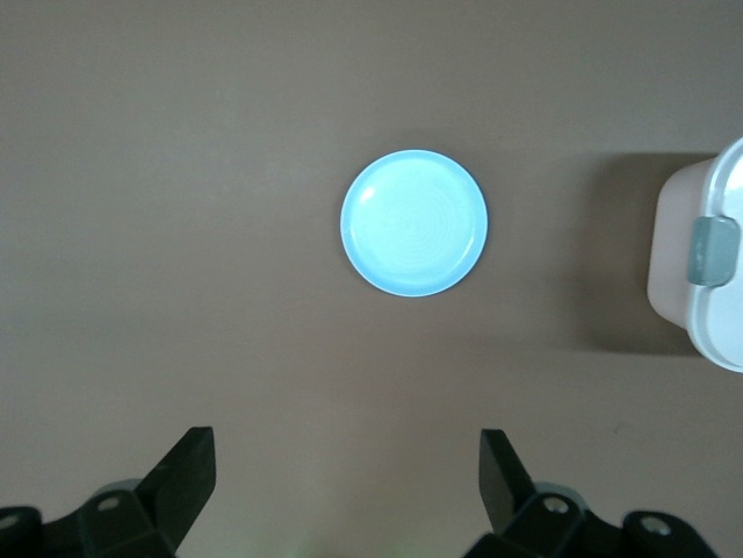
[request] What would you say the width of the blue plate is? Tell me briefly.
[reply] Close to 18.8 cm.
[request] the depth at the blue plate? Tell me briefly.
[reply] Close to 58.7 cm.
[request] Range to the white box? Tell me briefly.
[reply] It's roughly 42.6 cm from the lens.
